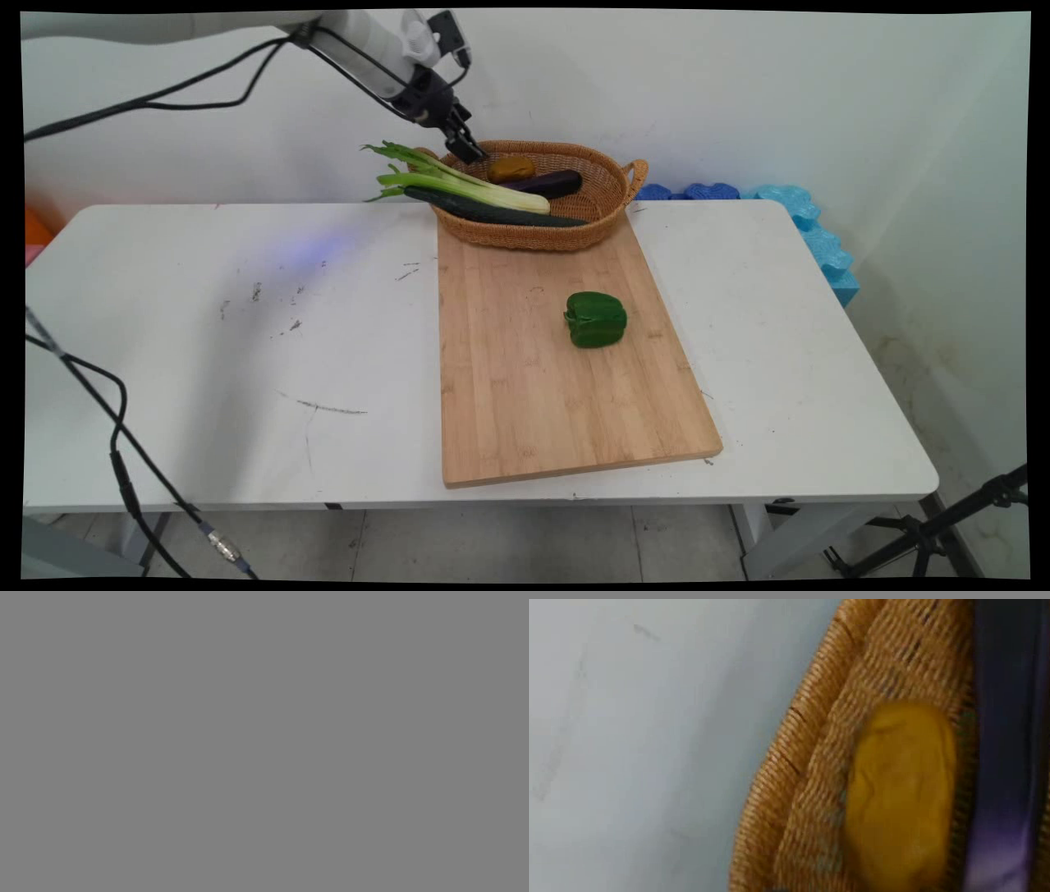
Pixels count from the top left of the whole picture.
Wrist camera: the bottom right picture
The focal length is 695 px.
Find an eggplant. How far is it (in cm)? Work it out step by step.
Position in the image: (1012, 723)
Edges: (979, 761), (1048, 764)
Apparent size = √((1048 − 979)² + (764 − 761)²) = 69 px
Real size ≈ 3.1 cm
Distance from the camera = focal length × real size / apparent size = 695 × 3.1 / 69 = 31.2 cm
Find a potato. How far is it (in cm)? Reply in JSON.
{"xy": [899, 798], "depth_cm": 30.5}
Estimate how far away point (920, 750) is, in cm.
31.0
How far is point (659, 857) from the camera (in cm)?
36.8
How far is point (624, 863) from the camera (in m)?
0.357
